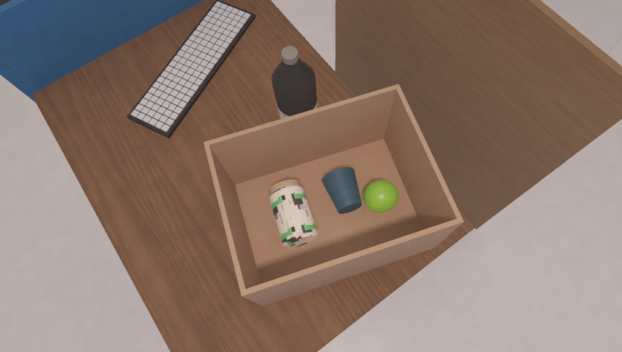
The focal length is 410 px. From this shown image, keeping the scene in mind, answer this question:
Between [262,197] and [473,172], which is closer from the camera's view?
[262,197]

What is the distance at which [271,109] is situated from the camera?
1060mm

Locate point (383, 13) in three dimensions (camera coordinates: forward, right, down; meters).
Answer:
(1.371, 0.243, -0.549)

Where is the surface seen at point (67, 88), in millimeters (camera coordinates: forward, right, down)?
(1116, -655, -237)

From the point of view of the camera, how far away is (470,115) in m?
1.281

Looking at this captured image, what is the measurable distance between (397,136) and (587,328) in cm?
128.1

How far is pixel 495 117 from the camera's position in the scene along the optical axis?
118.0 centimetres

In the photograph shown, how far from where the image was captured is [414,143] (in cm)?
80.1

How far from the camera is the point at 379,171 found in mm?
976

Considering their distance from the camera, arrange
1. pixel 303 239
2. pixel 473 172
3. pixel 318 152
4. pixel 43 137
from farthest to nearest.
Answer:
1. pixel 43 137
2. pixel 473 172
3. pixel 318 152
4. pixel 303 239

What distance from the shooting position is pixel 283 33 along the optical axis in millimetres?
1150

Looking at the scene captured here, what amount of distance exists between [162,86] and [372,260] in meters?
0.714

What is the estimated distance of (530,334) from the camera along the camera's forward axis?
1.541 m

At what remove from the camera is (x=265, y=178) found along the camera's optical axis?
0.984m

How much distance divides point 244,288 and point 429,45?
37.56 inches

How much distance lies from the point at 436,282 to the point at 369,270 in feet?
2.820

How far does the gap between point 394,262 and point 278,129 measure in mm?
388

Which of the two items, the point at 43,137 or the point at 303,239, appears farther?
the point at 43,137

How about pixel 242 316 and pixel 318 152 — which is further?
pixel 318 152

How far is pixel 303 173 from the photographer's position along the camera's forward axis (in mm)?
985

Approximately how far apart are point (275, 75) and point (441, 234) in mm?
439

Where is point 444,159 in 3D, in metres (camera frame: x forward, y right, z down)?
(1.589, 0.526, -0.064)

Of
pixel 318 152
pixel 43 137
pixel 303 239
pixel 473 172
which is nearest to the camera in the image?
pixel 303 239
